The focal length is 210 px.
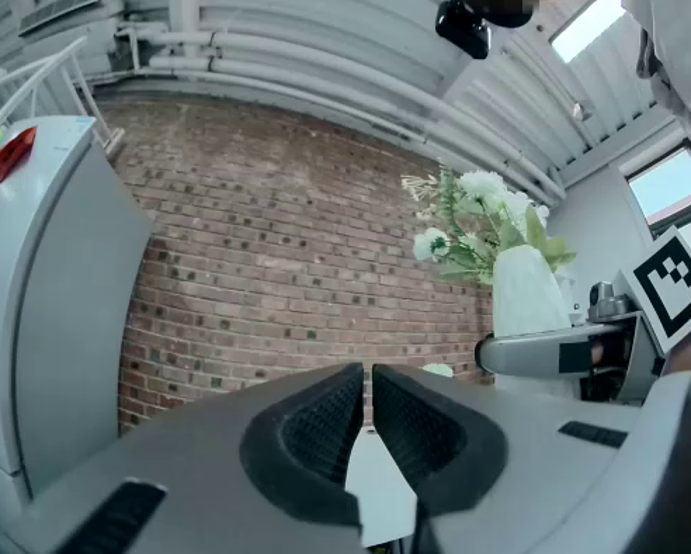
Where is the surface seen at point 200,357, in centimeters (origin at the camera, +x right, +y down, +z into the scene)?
(-57.1, 32.3, 73.8)

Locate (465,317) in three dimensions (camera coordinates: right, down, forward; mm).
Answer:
(746, 263, 1204)

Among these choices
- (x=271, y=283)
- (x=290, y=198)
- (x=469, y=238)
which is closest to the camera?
(x=469, y=238)

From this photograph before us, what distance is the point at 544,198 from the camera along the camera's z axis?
170.4cm

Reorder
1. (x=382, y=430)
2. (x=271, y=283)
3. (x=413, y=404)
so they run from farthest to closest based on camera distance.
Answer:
(x=271, y=283)
(x=382, y=430)
(x=413, y=404)

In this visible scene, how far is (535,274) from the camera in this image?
0.14 metres

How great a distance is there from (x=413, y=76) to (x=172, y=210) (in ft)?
5.88

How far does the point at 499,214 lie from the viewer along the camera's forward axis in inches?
8.57

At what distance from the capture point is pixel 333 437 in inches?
3.16

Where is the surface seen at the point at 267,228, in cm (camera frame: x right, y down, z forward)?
(-36.8, -22.3, 95.5)

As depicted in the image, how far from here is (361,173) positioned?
4.030 feet

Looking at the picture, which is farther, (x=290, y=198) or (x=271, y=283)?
(x=290, y=198)

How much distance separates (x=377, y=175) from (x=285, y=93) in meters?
0.78

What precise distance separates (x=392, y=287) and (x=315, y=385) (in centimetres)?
103.7

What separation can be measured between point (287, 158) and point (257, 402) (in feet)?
4.19

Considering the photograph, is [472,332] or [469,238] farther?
[472,332]

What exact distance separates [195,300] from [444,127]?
1.85 meters

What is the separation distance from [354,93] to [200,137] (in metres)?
0.95

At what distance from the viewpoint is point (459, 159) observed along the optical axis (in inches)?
57.22

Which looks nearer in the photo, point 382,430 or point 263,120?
point 382,430

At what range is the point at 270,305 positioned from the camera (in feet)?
2.88

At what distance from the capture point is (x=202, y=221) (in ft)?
2.83

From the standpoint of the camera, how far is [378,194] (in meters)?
1.23
